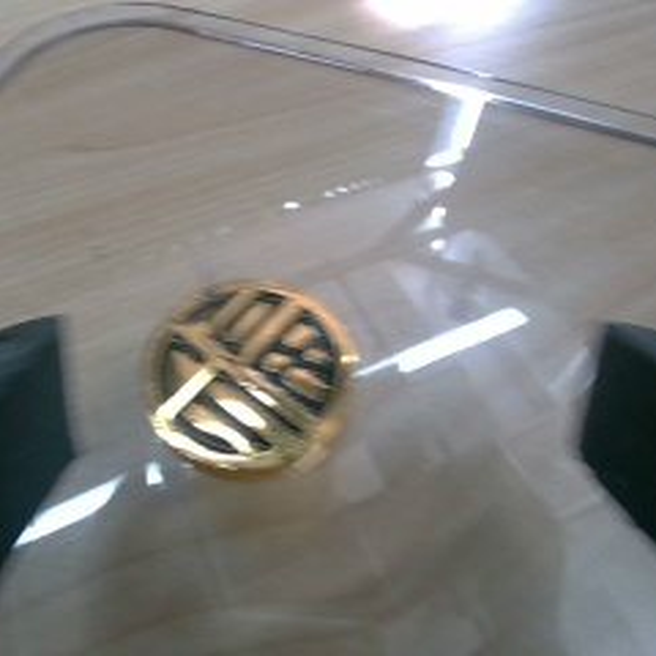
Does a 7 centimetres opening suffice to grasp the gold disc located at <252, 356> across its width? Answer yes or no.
Yes.

